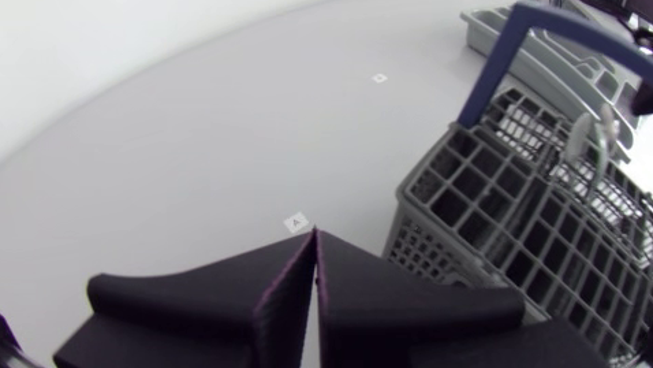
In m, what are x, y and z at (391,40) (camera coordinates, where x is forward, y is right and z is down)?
(0.455, 0.105, -0.230)

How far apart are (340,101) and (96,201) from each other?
31.4 centimetres

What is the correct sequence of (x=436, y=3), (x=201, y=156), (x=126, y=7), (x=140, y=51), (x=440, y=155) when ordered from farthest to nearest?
(x=436, y=3), (x=140, y=51), (x=126, y=7), (x=201, y=156), (x=440, y=155)

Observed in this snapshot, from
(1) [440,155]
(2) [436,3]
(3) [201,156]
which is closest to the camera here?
(1) [440,155]

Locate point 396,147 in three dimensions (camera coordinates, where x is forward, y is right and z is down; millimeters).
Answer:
(322, 75, -39)

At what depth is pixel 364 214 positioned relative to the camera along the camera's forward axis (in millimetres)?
276

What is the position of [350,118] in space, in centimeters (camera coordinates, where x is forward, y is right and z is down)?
(34.7, 2.7, -7.4)

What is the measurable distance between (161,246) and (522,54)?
51.3 cm

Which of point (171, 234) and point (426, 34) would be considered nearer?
point (171, 234)

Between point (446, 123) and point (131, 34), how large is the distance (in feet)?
1.58

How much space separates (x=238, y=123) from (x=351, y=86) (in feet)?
0.49

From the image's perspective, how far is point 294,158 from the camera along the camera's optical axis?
12.34 inches

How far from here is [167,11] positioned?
392 millimetres

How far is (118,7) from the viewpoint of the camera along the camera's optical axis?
0.33m

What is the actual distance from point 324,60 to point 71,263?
1.356 ft

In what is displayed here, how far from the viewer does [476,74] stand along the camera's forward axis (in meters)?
0.41

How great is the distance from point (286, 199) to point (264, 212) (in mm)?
24

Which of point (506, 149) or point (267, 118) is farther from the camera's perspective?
point (267, 118)

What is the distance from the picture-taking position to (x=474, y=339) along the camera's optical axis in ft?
0.13

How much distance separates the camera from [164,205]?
279mm

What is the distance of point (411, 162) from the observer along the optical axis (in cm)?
31.0

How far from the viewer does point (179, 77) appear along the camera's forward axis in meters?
0.40

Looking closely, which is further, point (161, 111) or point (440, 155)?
point (161, 111)
